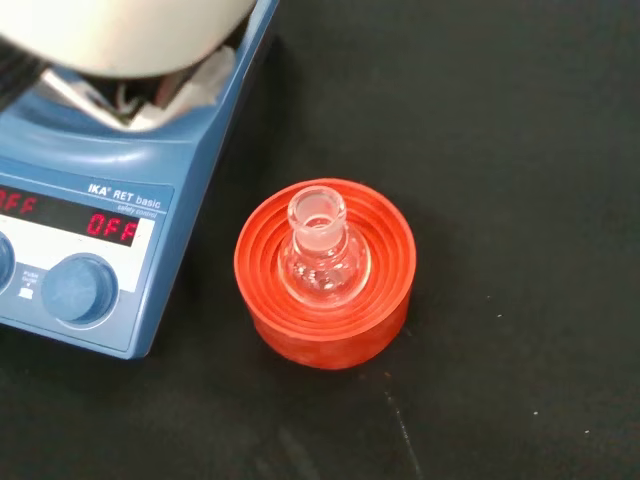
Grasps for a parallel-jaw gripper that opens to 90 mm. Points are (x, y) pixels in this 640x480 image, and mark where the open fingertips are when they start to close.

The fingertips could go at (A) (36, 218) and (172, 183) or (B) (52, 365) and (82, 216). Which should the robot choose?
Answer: B

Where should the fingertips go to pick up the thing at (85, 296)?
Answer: [[62, 342], [92, 239]]

